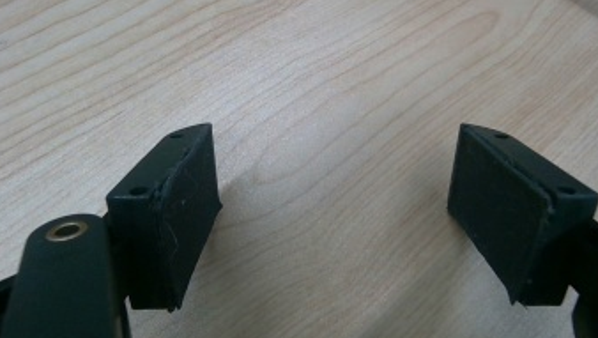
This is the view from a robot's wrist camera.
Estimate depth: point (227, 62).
12.6 cm

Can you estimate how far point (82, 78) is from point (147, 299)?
8.5 cm

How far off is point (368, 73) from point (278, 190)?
4.9 cm

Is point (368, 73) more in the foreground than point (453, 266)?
No

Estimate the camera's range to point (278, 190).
10.7 cm

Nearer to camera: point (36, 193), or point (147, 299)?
Point (147, 299)

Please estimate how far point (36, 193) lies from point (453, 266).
11.4 cm

